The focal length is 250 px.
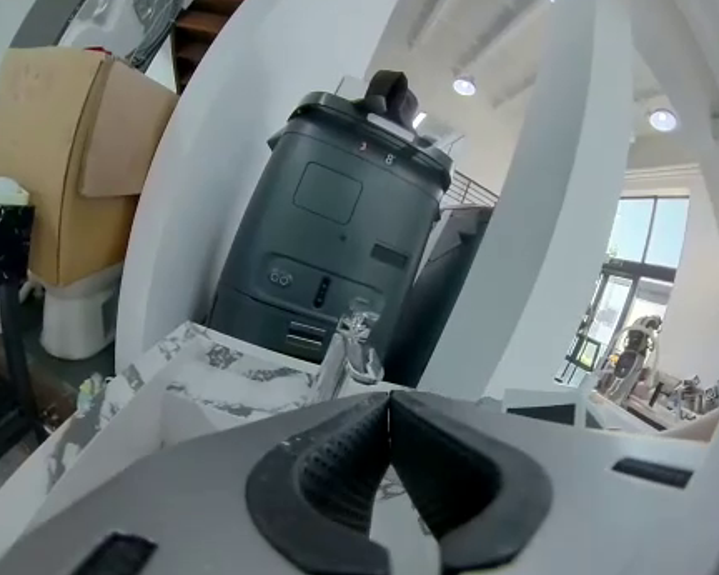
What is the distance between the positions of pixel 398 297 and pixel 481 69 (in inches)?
225.26

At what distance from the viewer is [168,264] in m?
0.59

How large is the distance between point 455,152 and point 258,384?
6316 millimetres

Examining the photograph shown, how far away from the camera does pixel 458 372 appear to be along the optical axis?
21.68 inches

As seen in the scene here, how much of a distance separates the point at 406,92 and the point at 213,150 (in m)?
0.58

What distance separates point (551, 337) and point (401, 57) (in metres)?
6.01

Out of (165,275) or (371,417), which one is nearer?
(371,417)

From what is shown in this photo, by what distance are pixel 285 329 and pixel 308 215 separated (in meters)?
0.30

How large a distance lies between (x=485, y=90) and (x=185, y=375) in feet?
21.33

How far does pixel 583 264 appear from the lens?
1.373 ft

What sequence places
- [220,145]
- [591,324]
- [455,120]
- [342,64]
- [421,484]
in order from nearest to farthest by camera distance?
[421,484], [220,145], [342,64], [591,324], [455,120]

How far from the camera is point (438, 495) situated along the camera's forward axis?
74mm

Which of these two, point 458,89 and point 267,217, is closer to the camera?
point 267,217

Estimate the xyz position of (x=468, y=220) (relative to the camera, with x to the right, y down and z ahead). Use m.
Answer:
(0.431, -0.265, 0.918)

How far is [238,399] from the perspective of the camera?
0.30m

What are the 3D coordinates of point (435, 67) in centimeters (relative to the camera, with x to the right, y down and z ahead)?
(150.0, -464.2, 405.1)

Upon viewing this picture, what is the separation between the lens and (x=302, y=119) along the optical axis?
585 mm

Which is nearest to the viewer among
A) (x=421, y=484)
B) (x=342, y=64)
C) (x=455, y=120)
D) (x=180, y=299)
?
(x=421, y=484)

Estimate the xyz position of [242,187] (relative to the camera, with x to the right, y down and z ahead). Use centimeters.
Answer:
(-44.5, -36.8, 86.7)

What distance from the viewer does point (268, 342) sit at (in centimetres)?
66.5

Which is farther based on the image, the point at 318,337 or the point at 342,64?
the point at 342,64

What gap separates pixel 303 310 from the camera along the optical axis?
665 mm

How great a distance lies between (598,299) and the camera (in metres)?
3.98
